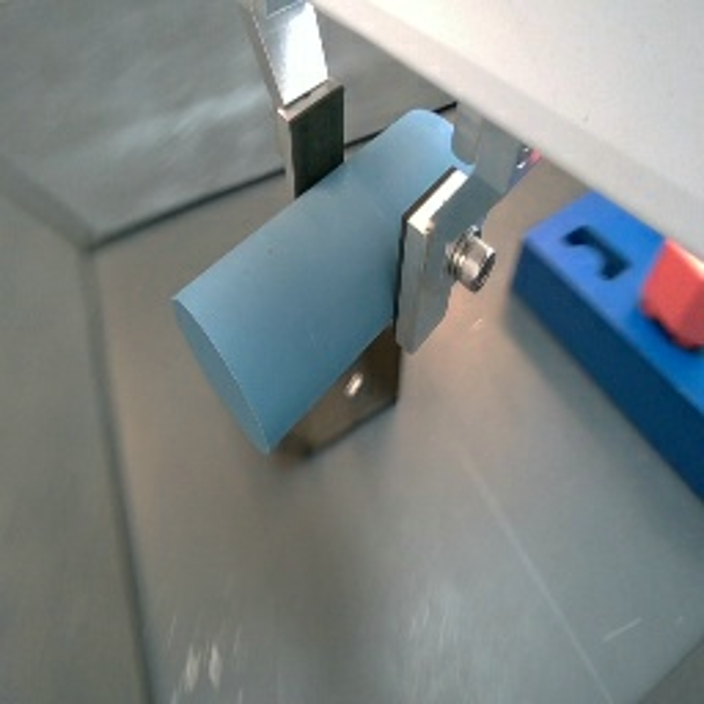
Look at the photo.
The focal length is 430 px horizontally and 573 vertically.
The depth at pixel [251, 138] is 0.514 metres.
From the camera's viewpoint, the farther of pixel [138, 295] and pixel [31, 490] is pixel [138, 295].
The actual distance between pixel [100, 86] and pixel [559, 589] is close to 0.567 metres.
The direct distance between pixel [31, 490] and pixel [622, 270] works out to 0.477 metres.
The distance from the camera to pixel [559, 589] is 0.288 metres.
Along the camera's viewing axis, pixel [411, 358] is 0.386 metres out.
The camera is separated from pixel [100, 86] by 0.469 metres.
